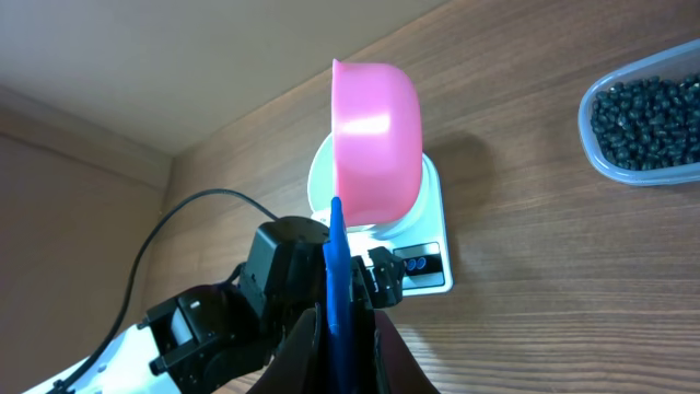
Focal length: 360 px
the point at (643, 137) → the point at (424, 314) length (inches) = 12
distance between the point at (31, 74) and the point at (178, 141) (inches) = 13
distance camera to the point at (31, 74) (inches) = 30
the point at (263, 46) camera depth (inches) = 27
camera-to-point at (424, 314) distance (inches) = 18
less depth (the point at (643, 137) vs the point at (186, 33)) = point at (643, 137)
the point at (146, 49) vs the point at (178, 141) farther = point at (178, 141)
